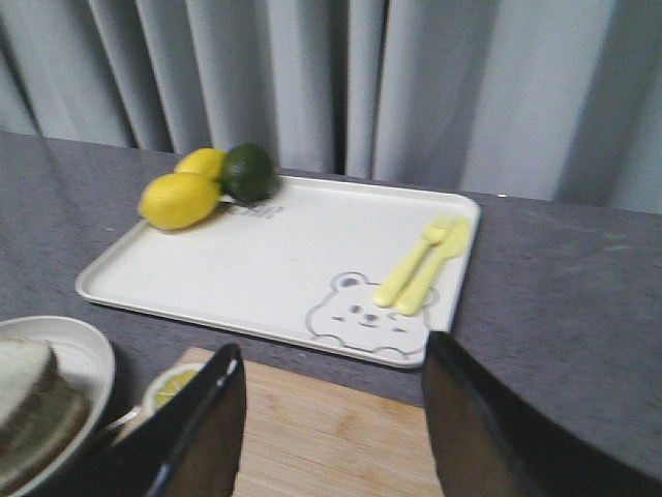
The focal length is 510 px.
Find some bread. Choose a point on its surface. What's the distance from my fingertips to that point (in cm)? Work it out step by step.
Where the fingertips would meet: pixel (340, 376), depth: about 11.7 cm
Bread: pixel (42, 411), depth: about 35.1 cm
Ahead = object depth - fingertip depth = 35.1 - 11.7 = 23.4 cm
Right of the fingertips: about -19.7 cm
Down from the fingertips: about 8.7 cm
Straight-line distance = sqrt(ahead^2 + right^2 + down^2) = sqrt(23.4^2 + (-19.7)^2 + 8.7^2) = 31.8 cm
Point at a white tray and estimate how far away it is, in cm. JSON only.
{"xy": [288, 269], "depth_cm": 53.0}
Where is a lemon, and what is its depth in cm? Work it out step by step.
Pixel: (178, 199)
Edges: (140, 200), (217, 200)
Size in pixels = 217 - 140 = 77 px
Real size: about 8.6 cm
Depth = focal length * real size / size in pixels = 510 * 8.6 / 77 = 57.0 cm
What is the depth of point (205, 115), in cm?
77.5
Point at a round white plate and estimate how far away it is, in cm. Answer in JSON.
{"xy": [86, 359], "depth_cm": 42.7}
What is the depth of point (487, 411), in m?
0.080
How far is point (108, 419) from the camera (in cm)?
39.3
